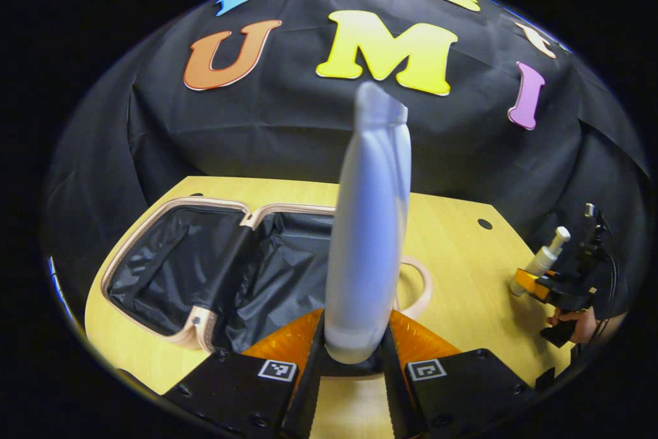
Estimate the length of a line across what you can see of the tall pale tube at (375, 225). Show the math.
Real span: about 3.1 cm
Edges: (334, 219), (405, 230)
Apparent span = sqrt((405 - 334)^2 + (230 - 219)^2) = 72 px
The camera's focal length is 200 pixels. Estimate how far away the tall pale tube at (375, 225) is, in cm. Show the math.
Distance from the camera = focal length * real span / apparent span = 200 * 3.1 / 72 = 8.6 cm
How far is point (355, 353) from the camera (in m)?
0.098
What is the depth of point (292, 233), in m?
0.360
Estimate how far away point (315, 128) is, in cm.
45.3
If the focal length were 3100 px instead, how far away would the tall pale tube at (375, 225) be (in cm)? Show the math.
Distance from the camera = focal length * real span / apparent span = 3100 * 3.1 / 72 = 133.5 cm
